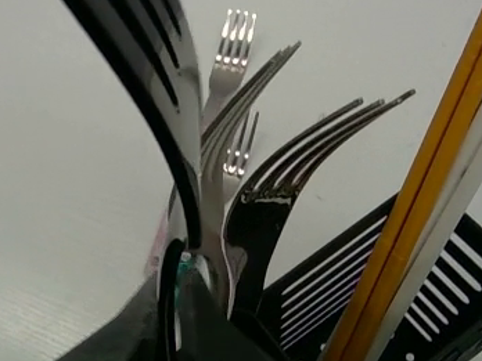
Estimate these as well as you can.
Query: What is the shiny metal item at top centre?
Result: It is a fork with its tines pointing up.
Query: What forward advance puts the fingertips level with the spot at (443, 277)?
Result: 2.7cm.
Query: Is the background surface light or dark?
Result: The background surface is light.
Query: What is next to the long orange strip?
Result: A black slotted object is next to the orange strip.
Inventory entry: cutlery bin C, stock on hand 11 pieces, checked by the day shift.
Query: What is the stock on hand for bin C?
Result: The stock on hand is 11 pieces.
